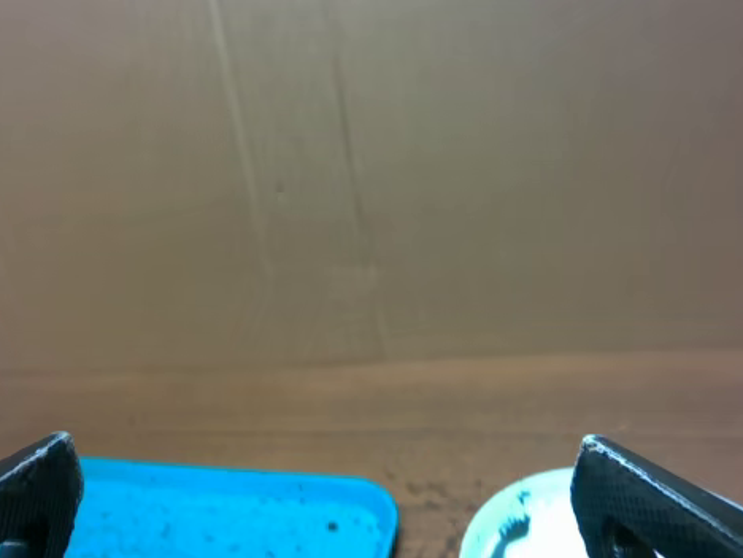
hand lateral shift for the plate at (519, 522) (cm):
right: 13.1
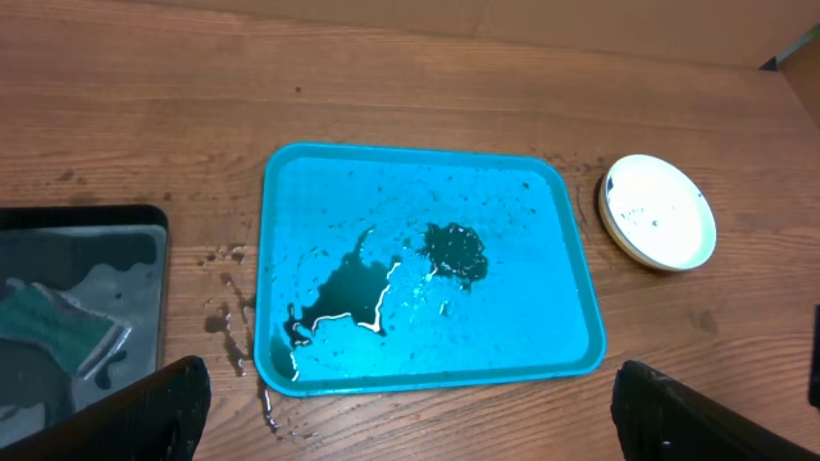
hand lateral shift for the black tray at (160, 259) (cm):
left: 26.6
